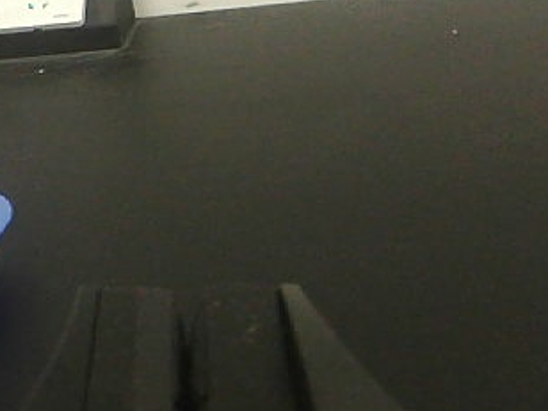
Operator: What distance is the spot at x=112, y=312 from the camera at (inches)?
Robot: approximately 4.1 in
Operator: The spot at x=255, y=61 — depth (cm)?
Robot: approximately 67.2 cm
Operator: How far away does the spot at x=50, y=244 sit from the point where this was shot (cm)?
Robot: approximately 46.3 cm
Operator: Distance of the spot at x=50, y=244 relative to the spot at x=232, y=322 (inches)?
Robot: approximately 14.8 in
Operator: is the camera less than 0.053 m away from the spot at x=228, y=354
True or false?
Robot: false
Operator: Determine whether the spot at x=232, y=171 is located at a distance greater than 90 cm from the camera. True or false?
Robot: false
